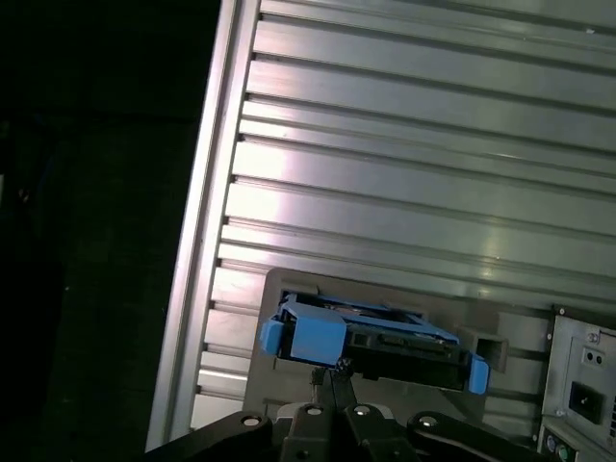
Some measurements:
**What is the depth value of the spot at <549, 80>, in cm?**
35.7

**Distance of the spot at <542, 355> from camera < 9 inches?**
No

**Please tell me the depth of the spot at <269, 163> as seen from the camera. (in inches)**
14.1

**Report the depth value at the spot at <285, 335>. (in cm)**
19.7

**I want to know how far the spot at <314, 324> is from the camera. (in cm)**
19.7

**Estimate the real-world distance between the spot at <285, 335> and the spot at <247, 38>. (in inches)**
11.6

